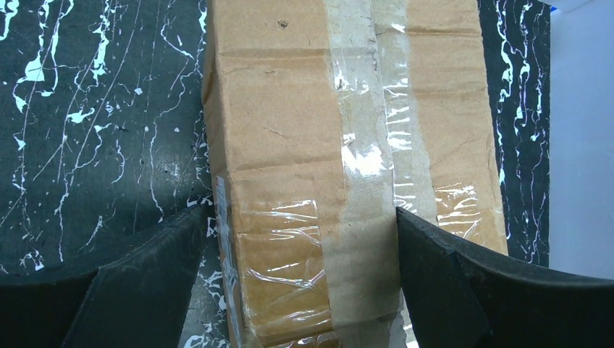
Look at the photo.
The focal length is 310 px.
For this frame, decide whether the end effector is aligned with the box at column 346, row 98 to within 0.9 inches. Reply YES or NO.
NO
